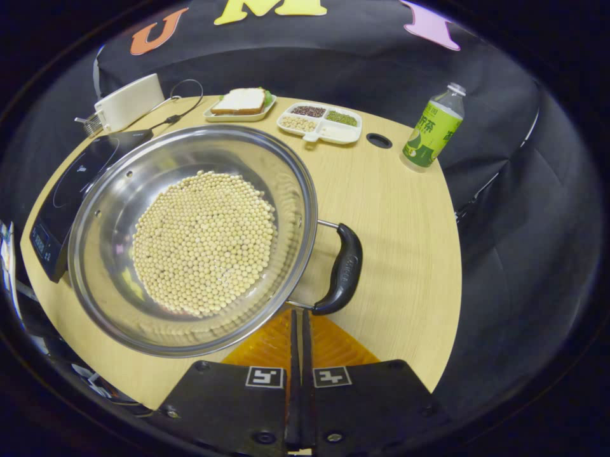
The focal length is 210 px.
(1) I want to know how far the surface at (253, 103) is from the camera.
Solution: 35.4cm.
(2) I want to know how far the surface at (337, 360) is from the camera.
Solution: 7.8cm.
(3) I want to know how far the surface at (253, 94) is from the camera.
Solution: 37.8cm.
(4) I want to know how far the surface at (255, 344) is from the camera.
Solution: 9.1cm.
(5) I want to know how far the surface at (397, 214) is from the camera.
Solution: 26.7cm.
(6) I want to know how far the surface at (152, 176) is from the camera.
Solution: 20.9cm.
